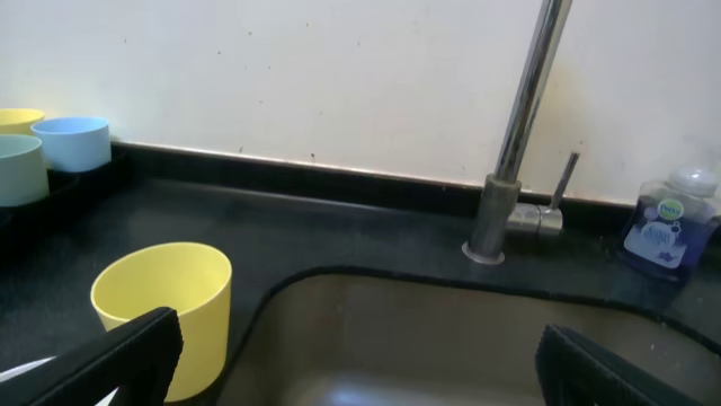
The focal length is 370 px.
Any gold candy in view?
No

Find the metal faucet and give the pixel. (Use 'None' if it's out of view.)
(521, 124)

